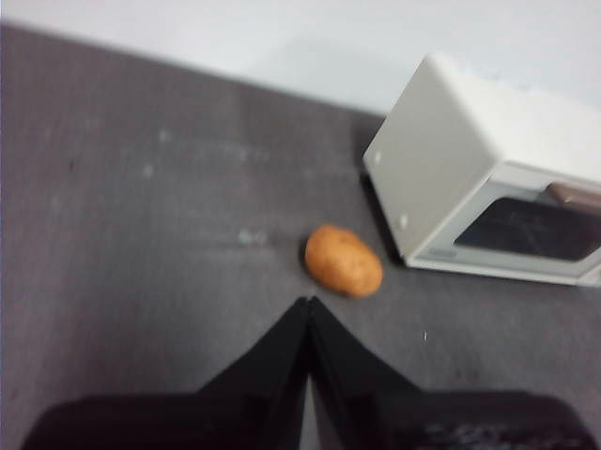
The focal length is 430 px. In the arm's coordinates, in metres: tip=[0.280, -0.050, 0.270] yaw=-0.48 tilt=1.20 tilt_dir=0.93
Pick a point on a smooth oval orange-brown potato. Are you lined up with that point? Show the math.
Smooth oval orange-brown potato: pixel (345, 262)
Where the gripper would land if it went straight down: below the picture
Gap right in the picture ≈ 0.123 m
Gap up in the picture ≈ 0.232 m
Picture right, in the arm's axes = (cos(yaw), sin(yaw)) = (cos(-0.48), sin(-0.48)) = (0.887, -0.462)
Picture up, in the arm's axes = (-sin(yaw), cos(yaw)) = (0.462, 0.887)
Move = gap right × picture right + gap up × picture up = 0.123 × (0.887, -0.462) + 0.232 × (0.462, 0.887) = (0.216, 0.149) m
Goal = tip + move = (0.280, -0.050) + (0.216, 0.149) = (0.496, 0.099) m
Length of the move = √(0.216² + 0.149²) = 0.262 m
Lined up (within 0.02 m)? 0.262 ≥ 0.02, so no
